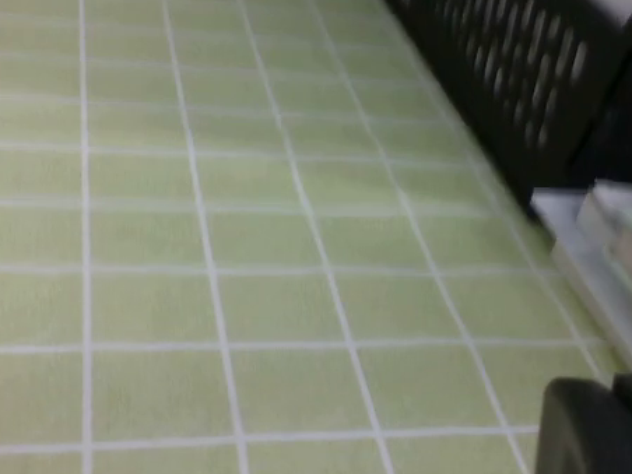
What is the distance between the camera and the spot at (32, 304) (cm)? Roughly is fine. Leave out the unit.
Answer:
32
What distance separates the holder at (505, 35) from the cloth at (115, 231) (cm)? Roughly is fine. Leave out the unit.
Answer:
23
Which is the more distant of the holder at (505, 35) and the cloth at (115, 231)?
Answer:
holder
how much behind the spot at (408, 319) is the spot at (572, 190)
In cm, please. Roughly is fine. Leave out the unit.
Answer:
6
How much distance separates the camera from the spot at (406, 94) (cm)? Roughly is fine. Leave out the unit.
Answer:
50
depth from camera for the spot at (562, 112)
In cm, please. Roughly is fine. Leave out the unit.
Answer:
40
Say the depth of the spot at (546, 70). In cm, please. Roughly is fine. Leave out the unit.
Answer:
42
